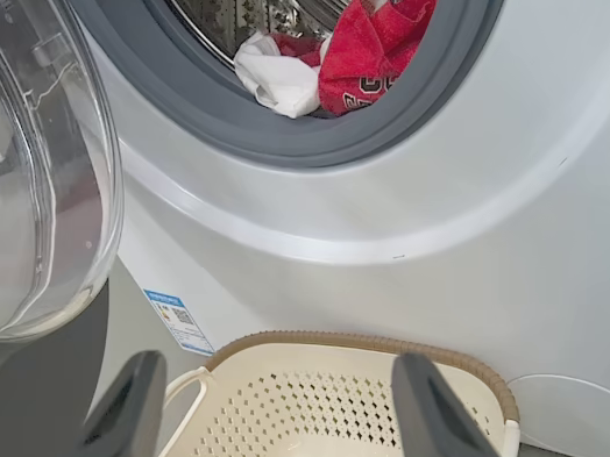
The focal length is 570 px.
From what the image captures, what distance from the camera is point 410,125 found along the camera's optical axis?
0.385 metres

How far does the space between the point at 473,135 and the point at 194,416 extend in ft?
1.114

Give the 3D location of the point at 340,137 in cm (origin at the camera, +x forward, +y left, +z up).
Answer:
(42.3, -2.4, 6.2)

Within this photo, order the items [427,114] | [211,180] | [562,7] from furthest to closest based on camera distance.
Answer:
[211,180], [427,114], [562,7]

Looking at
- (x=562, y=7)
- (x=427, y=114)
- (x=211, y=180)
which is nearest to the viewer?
(x=562, y=7)

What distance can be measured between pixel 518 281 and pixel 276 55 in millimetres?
279

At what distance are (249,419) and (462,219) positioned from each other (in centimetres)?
31.0

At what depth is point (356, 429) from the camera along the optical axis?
0.558 m

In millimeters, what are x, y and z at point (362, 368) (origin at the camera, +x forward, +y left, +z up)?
(514, -52, -127)

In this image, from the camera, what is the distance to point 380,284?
0.461m

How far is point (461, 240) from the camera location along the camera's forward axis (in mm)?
398

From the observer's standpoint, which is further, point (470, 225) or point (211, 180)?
point (211, 180)

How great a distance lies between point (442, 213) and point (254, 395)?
0.279m

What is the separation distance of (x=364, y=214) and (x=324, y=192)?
0.118 ft

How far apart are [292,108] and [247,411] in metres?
0.299

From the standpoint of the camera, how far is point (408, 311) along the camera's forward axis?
46.5 centimetres

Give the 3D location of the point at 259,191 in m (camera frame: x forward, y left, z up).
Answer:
(0.485, 0.039, 0.030)

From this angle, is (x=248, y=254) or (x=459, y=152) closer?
(x=459, y=152)

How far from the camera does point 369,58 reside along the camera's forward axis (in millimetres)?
423

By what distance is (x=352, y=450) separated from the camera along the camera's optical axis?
563 millimetres

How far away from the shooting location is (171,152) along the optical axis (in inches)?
19.89

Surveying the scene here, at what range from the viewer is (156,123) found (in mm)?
493

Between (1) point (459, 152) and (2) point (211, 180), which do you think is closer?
(1) point (459, 152)
